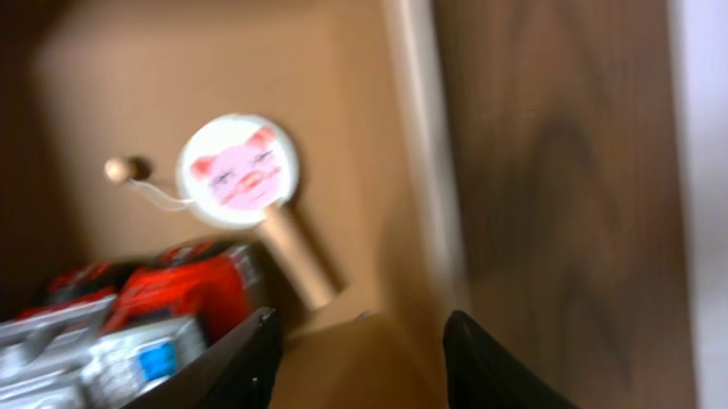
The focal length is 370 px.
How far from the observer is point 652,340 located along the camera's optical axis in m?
0.276

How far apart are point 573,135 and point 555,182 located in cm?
3.1

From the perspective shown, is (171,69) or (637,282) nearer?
(171,69)

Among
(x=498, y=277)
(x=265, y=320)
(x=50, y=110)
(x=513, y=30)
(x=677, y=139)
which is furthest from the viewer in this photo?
(x=677, y=139)

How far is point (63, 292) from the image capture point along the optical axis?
0.145m

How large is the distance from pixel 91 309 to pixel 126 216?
0.175ft

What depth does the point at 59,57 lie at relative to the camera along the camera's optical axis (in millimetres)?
160

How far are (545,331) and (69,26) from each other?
0.314 m

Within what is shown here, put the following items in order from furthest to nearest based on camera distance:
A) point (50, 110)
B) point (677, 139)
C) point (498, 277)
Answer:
1. point (677, 139)
2. point (498, 277)
3. point (50, 110)

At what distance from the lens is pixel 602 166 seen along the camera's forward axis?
243 mm

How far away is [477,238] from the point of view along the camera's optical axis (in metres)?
0.225

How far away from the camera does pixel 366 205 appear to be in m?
0.199

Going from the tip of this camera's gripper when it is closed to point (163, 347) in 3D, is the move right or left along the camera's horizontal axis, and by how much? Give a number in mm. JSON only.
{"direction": "left", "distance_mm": 65}

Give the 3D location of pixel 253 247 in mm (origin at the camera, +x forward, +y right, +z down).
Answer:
(191, -56, 23)

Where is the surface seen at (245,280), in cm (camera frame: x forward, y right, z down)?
(15.9, -5.0, 3.3)

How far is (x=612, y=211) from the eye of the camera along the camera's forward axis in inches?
9.89

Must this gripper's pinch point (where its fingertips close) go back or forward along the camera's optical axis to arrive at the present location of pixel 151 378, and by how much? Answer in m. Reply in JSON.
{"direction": "forward", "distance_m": 0.024}

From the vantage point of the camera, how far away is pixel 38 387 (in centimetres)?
11.2

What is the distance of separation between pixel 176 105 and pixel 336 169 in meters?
0.083

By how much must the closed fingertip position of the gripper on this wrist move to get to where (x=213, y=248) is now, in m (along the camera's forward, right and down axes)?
(0.076, -0.068, -0.014)

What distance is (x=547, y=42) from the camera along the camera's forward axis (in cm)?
21.8

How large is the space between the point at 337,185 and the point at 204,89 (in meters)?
0.080

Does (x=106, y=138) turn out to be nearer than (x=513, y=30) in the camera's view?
Yes

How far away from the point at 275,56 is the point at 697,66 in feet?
0.882

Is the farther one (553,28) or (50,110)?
(553,28)

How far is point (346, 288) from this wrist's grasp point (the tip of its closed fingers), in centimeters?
11.2

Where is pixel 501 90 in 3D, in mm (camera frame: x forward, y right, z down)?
(215, 82, -66)
